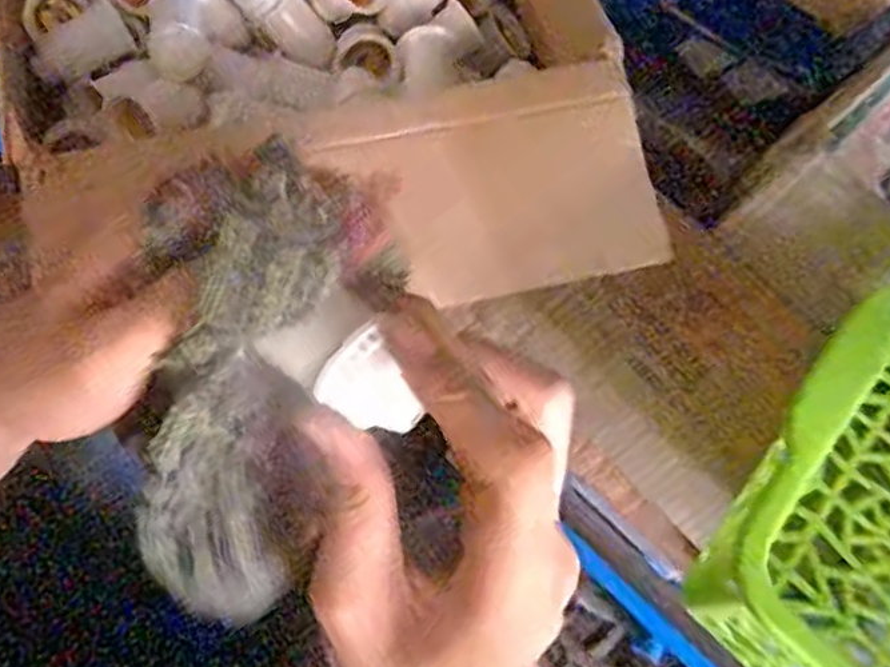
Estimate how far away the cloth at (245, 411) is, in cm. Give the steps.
Opposite edges: (270, 139), (251, 624)
Physical span ≈ 15.2 cm
Span in the image = √((270 - 251)² + (624 - 139)²) = 485 px
Focal length ≈ 800 px
Distance from the camera = focal length · physical span / span in the image = 800 · 15.2 / 485 = 25.1 cm
